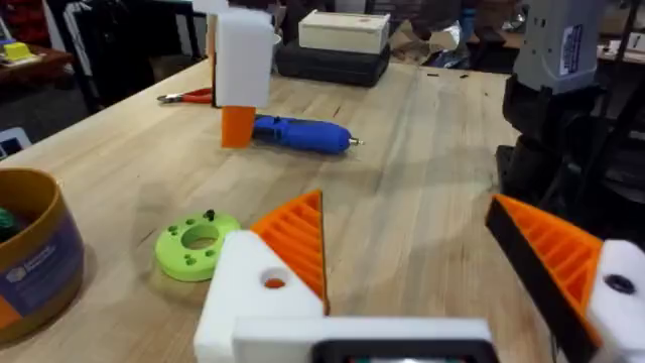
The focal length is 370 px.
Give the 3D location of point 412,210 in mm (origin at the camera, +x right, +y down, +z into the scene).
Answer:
(115, 30, 452)

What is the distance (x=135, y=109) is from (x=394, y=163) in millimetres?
502

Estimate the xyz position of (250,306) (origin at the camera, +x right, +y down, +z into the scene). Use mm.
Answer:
(-23, 40, 120)

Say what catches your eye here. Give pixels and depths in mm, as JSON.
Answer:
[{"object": "small dark screw", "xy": [210, 214], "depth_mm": 398}]

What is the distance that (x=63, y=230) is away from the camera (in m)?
0.31

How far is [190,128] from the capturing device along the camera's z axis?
636 millimetres

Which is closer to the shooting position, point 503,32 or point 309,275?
point 309,275

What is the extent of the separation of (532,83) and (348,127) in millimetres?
303

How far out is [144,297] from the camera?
0.34 m

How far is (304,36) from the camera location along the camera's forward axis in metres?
0.81

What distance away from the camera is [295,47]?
2.720 feet

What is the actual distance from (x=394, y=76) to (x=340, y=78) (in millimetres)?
144

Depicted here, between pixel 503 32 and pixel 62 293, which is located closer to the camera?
pixel 62 293

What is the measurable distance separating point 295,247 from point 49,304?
0.28 m

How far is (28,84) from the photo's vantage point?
3426 mm

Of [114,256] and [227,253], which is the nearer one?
[227,253]

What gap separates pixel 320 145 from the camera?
21.31 inches

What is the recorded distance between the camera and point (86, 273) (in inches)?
14.45
